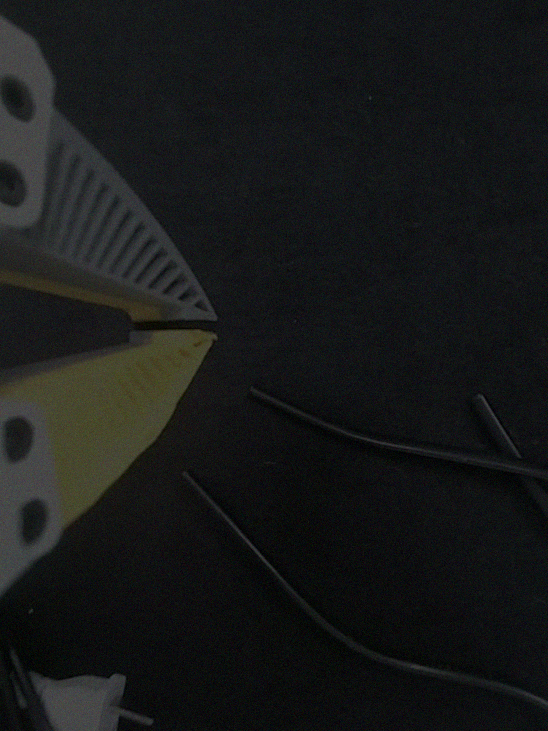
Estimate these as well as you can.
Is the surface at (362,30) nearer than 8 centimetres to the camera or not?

no

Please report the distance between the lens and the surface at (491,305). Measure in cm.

15.9 centimetres

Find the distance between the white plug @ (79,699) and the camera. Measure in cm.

16.0 centimetres

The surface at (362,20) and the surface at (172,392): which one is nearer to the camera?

the surface at (172,392)

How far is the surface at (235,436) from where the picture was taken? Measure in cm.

16.8 centimetres

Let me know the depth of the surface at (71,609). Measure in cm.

17.2 centimetres

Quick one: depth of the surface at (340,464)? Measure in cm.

16.3 centimetres

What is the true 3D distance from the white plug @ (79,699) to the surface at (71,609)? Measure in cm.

2.6 centimetres

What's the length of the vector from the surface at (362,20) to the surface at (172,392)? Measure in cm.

14.0 centimetres

